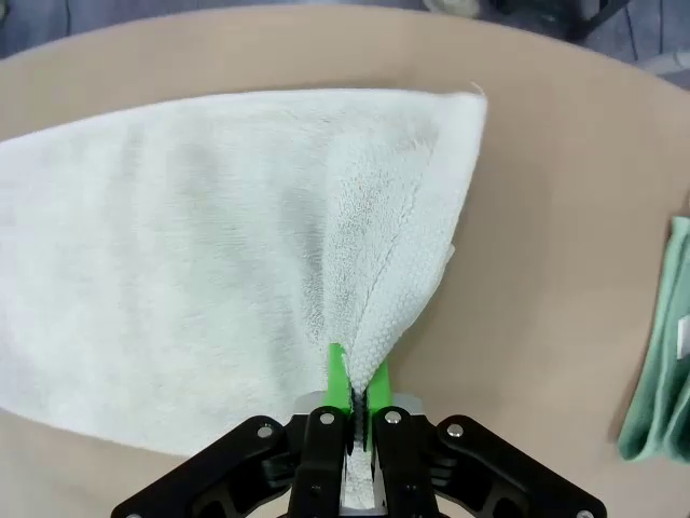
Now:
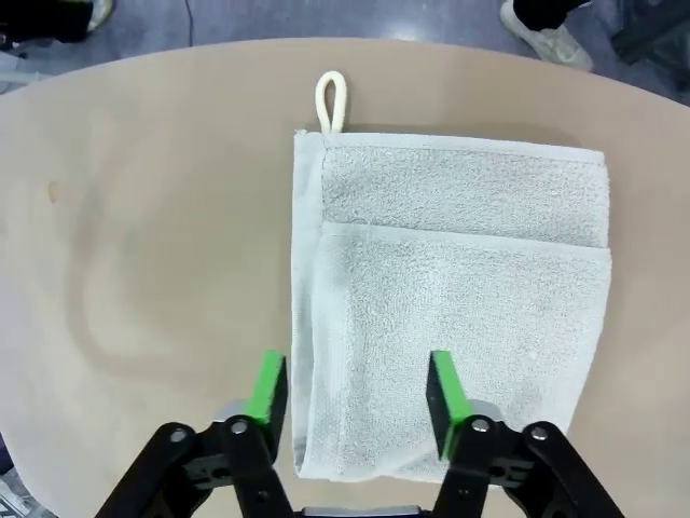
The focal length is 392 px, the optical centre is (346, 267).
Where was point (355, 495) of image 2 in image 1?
[59, 453]
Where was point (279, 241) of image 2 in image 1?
out of view
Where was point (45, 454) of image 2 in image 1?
out of view
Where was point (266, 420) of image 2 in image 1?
on the gripper
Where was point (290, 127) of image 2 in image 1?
out of view
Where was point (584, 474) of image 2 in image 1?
on the gripper
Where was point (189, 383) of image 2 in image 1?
out of view
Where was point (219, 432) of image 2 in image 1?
on the gripper
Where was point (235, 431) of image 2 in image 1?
on the gripper
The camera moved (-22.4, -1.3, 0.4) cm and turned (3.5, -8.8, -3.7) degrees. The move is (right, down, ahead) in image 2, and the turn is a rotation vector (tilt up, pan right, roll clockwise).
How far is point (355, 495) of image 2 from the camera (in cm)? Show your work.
In image 1: (59, 453)
Lens distortion: too large to triangulate
Depth ≈ 26.4 cm
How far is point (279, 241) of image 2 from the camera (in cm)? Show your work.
In image 1: out of view, so can't triangulate
Depth ≈ 23.1 cm
